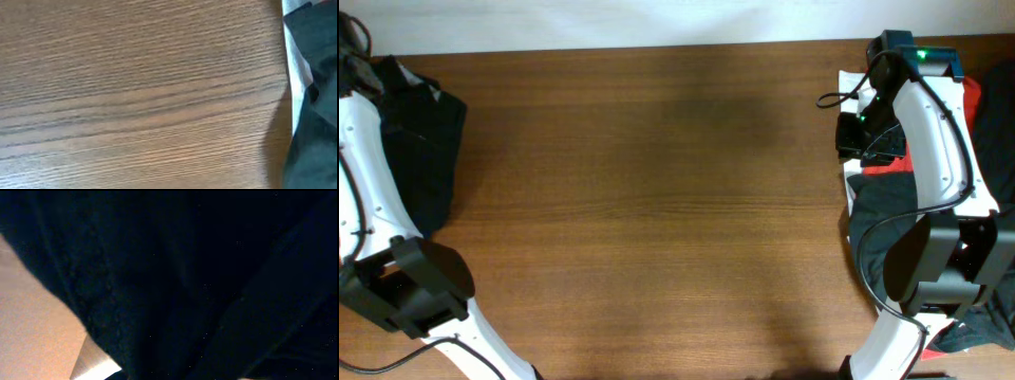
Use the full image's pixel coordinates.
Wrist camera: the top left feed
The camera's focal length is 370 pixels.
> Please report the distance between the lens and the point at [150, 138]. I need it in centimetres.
25.3 cm
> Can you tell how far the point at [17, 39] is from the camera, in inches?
9.4 in
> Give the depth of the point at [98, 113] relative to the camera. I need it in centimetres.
25.1 cm
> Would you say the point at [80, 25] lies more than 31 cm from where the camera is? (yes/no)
no
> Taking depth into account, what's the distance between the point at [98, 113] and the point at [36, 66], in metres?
0.047 m
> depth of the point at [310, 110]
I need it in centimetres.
20.9 cm
